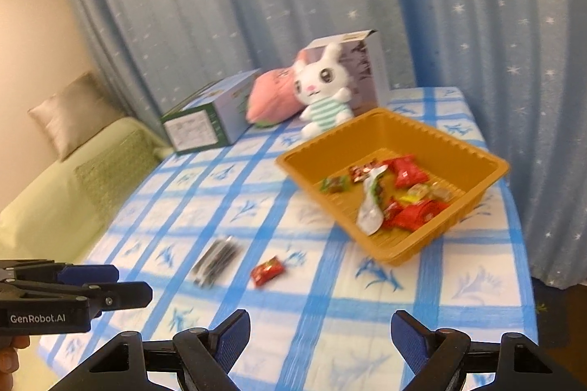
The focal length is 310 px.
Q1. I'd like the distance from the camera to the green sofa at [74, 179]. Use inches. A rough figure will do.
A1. Roughly 44 in.

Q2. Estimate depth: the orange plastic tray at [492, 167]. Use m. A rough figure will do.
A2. Roughly 0.34 m.

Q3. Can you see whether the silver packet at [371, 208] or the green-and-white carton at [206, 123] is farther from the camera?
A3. The green-and-white carton.

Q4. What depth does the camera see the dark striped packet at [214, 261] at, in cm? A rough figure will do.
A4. Roughly 41 cm.

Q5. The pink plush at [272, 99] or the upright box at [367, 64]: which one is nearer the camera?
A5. The upright box.

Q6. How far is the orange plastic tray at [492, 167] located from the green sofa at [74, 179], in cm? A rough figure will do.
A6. Roughly 162 cm.

